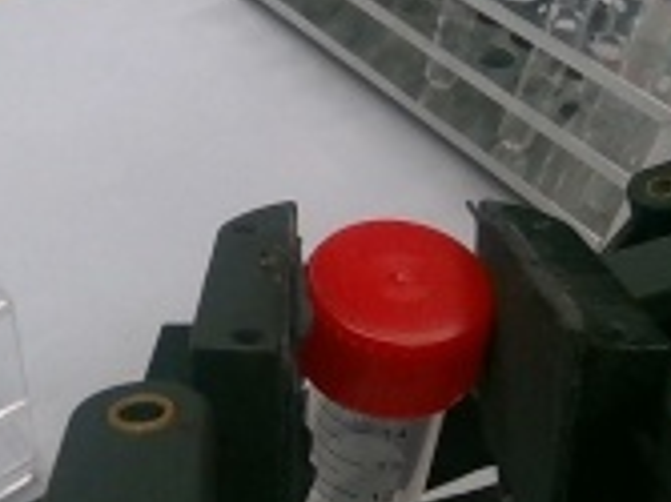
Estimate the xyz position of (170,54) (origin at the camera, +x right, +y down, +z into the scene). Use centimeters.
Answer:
(-7.7, -9.2, 40.5)

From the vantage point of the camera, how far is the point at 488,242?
4.19 inches

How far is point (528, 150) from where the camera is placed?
0.343 m

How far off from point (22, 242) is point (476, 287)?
9.32 inches

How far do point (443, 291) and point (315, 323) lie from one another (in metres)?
0.015

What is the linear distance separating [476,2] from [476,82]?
1.22 inches

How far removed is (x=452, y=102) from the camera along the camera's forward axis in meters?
0.371

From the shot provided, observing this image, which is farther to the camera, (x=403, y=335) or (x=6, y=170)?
(x=6, y=170)

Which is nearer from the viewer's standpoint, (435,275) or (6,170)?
(435,275)

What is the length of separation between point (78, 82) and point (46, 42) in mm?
35

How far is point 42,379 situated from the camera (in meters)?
0.262

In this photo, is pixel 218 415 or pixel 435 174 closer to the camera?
pixel 218 415

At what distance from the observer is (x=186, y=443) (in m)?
0.067

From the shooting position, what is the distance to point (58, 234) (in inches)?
12.15

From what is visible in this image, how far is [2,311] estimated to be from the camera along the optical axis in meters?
0.192

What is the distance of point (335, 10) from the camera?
411 mm

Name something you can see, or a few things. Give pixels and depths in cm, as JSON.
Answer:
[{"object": "red cap", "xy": [395, 315], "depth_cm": 9.6}]

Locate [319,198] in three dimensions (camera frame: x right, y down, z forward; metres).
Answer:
(-0.007, -0.020, 0.344)
